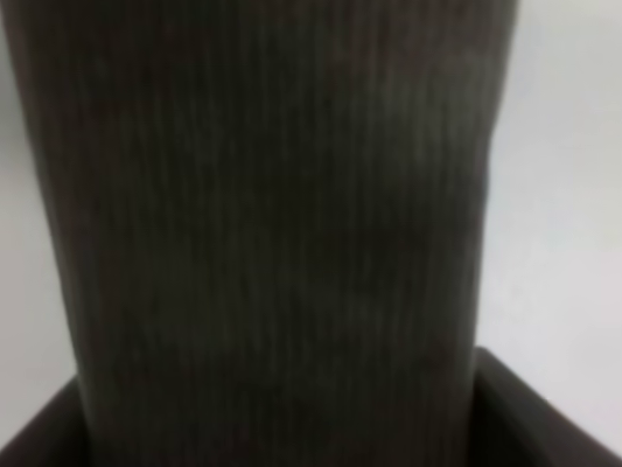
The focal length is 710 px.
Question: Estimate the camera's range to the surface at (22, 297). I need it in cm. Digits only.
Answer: 18.2

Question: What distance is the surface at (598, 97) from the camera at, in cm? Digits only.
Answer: 16.9

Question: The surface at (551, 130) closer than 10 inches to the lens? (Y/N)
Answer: Y

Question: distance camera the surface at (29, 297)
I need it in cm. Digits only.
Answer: 18.2

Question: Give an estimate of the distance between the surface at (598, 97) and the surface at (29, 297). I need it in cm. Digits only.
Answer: 14.7

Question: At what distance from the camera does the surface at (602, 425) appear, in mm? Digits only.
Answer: 201

